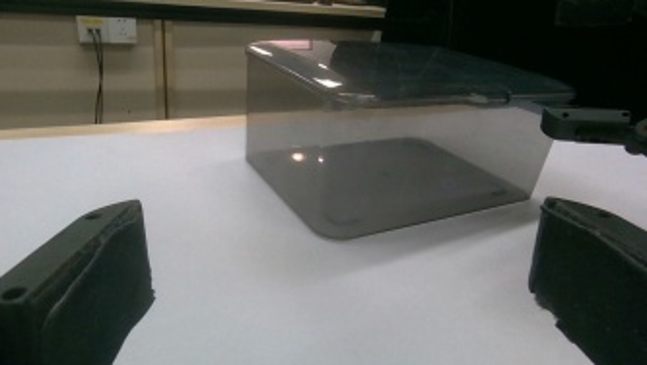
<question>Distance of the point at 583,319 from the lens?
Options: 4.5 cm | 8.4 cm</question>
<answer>8.4 cm</answer>
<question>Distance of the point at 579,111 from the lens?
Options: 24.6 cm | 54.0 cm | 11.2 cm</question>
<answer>24.6 cm</answer>
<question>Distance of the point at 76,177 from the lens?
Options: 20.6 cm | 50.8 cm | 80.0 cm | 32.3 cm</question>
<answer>32.3 cm</answer>
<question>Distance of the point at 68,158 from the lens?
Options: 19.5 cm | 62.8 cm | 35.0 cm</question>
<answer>35.0 cm</answer>
